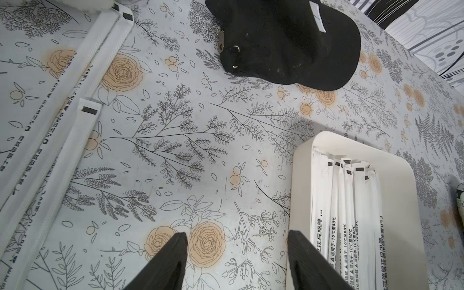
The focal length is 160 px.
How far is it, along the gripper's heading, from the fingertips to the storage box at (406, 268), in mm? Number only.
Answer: 61
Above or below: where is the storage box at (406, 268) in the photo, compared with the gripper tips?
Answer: below
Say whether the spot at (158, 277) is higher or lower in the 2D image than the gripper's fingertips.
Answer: lower
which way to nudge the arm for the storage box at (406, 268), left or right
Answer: right
